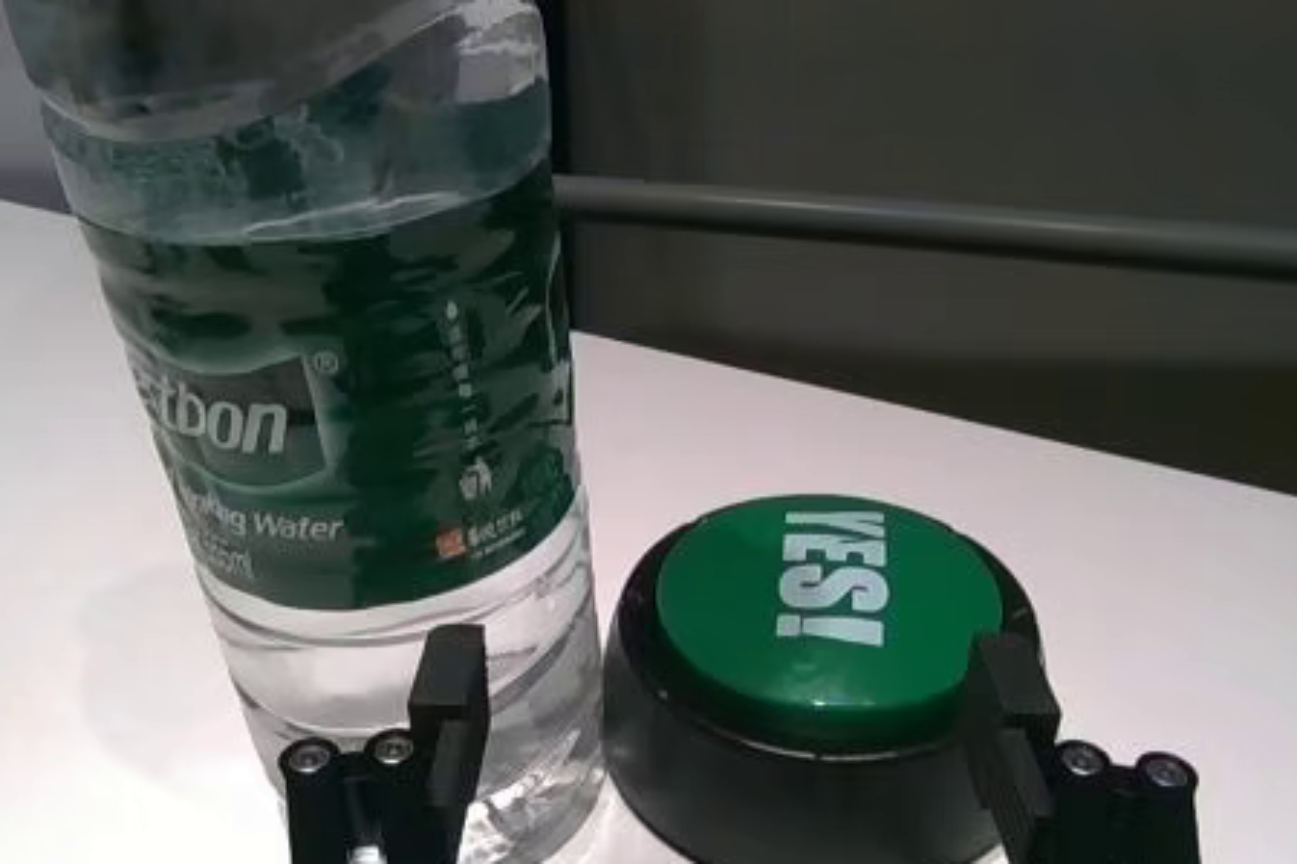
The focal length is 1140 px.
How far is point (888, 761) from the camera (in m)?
0.192
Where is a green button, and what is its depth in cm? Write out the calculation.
Location: (827, 611)
Edges: (662, 625), (998, 625)
Apparent span = 998 - 662 = 336 px
Real span ≈ 6.2 cm
Depth = focal length · real span / apparent span = 1140 · 6.2 / 336 = 21.0 cm
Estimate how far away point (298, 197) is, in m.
0.113
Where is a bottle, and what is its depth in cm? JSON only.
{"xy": [275, 18], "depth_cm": 10.2}
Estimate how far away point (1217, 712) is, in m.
0.241
